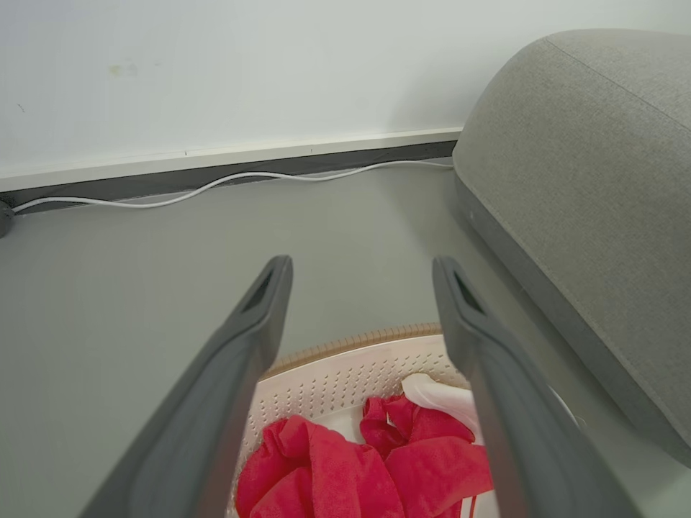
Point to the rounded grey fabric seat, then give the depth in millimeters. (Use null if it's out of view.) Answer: 646,216, 340 millimetres
